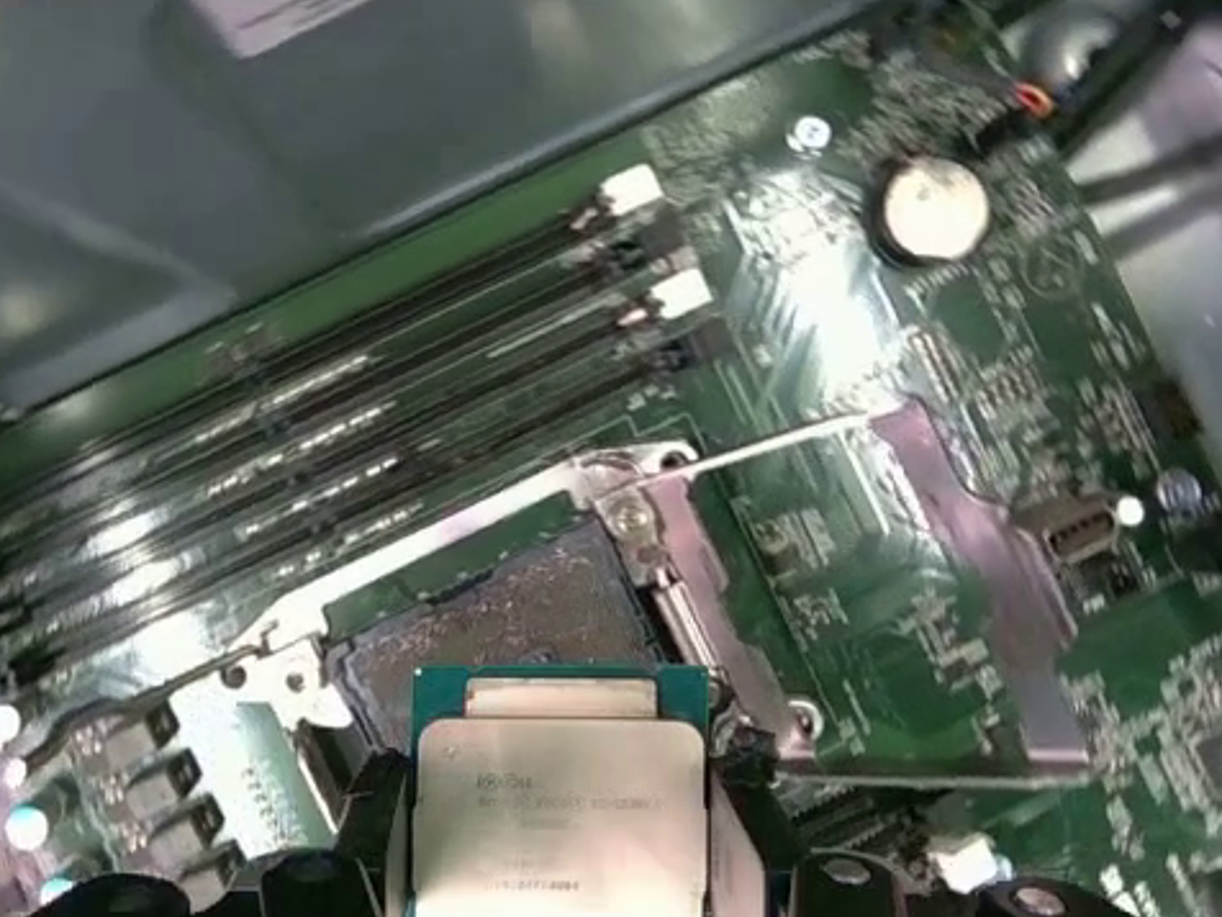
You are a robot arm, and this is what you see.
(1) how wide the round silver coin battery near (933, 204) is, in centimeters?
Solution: 2.3
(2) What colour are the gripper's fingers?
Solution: The gripper's fingers are black.
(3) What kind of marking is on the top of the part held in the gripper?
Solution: It has several lines of small, faint printed text on its metal surface.
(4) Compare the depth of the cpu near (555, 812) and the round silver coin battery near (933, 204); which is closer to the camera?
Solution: cpu
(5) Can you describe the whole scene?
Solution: A gripper is holding a processor over a circuit board inside a computer case. The socket's metal frame is open, with long memory slots beside it and a round coin battery further away. Bright reflections shine off parts of the board.
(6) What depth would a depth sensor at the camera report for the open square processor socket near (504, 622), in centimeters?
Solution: 19.4
